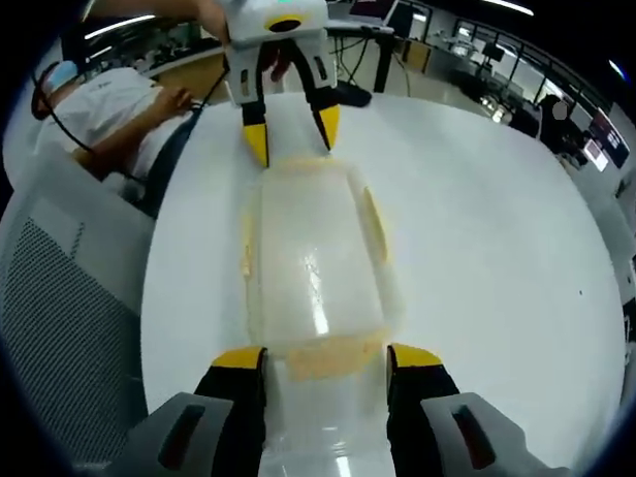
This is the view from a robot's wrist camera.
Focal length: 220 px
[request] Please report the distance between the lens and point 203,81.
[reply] 1175 millimeters
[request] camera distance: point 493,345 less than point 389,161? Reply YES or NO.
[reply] YES
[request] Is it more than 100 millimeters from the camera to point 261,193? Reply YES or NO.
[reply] YES
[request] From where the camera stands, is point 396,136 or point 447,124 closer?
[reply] point 396,136
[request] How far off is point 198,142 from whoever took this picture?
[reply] 263 millimeters
